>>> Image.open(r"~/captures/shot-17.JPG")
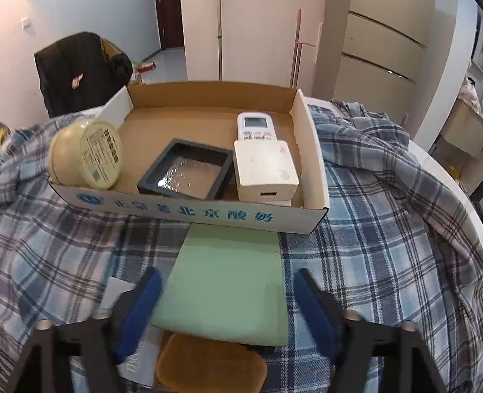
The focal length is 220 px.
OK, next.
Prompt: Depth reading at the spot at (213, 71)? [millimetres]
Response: Maybe 1392 millimeters.

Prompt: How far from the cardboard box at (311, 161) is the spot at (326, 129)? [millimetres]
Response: Best guess: 82 millimeters.

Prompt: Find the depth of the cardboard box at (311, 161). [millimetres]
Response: Its depth is about 185 millimeters.

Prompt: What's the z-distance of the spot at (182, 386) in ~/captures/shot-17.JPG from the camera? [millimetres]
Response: Around 83 millimeters.

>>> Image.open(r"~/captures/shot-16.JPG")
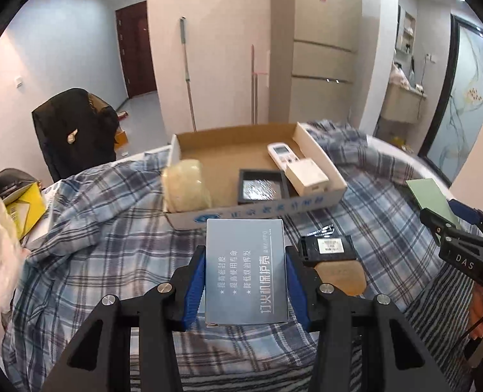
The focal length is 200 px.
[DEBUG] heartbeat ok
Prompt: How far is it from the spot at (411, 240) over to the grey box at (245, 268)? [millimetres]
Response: About 282 millimeters, straight-line.

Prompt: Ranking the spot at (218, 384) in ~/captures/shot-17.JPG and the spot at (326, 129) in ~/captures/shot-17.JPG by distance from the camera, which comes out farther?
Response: I think the spot at (326, 129) in ~/captures/shot-17.JPG.

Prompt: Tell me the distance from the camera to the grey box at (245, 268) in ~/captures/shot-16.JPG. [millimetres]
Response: I'd estimate 106 millimeters.

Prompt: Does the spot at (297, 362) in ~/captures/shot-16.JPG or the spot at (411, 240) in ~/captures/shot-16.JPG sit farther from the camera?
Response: the spot at (411, 240) in ~/captures/shot-16.JPG

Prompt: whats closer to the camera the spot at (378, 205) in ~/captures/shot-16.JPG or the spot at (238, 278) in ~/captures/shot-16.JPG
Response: That would be the spot at (238, 278) in ~/captures/shot-16.JPG.

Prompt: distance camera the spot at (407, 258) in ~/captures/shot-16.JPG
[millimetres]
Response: It's about 194 millimeters away.

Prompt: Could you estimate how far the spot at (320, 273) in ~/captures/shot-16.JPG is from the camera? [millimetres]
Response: Approximately 181 millimeters.

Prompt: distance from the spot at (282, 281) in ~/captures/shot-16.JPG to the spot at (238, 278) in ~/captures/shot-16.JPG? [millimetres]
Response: About 25 millimeters, straight-line.

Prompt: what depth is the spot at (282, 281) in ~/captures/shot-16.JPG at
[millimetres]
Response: 102 millimeters or so.

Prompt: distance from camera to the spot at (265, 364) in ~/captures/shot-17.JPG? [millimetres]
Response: Estimated at 95 millimeters.

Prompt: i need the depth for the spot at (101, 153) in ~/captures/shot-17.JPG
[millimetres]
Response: Estimated at 159 millimeters.

